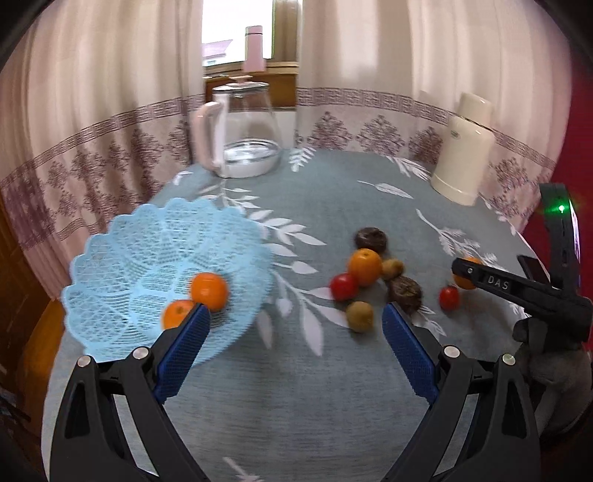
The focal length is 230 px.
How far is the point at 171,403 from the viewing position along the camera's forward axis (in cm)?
12.9

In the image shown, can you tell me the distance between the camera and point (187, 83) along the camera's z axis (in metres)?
0.472

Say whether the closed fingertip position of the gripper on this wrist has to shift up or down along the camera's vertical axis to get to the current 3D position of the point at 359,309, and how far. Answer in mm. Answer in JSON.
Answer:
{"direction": "down", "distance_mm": 23}

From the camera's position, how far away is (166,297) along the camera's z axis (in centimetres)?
20.7

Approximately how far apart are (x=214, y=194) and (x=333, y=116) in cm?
40.1

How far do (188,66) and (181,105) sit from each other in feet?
0.400

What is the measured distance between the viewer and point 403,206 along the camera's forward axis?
35.8 cm

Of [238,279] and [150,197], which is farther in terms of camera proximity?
[150,197]

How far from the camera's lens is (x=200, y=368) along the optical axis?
0.521 ft

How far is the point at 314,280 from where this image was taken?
0.242 m

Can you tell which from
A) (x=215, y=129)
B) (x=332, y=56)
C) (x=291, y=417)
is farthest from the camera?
(x=332, y=56)

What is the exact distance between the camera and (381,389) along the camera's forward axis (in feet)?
0.485

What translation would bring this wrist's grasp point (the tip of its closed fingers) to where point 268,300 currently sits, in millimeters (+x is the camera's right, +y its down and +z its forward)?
(-26, 23, 90)

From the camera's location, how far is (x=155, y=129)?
1.681ft

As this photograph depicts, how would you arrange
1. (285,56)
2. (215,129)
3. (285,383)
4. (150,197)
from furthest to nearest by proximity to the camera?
(150,197) > (285,56) > (215,129) > (285,383)

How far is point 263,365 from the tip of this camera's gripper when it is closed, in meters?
0.080

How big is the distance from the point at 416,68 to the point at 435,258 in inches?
21.45

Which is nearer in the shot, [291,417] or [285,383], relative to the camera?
[291,417]

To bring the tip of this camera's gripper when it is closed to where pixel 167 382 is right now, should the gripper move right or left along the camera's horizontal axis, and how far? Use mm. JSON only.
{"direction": "left", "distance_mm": 44}

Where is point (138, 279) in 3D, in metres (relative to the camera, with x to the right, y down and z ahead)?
(-0.183, 0.042, 0.219)

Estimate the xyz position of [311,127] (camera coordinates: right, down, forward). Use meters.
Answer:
(0.046, -0.301, 0.542)

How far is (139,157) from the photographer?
576 mm

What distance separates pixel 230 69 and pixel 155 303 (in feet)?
2.392

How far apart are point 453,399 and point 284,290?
197 mm

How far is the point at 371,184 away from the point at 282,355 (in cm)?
35.1

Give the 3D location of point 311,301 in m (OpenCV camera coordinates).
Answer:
(0.017, 0.058, 0.221)

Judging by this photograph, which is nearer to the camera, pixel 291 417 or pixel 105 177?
pixel 291 417
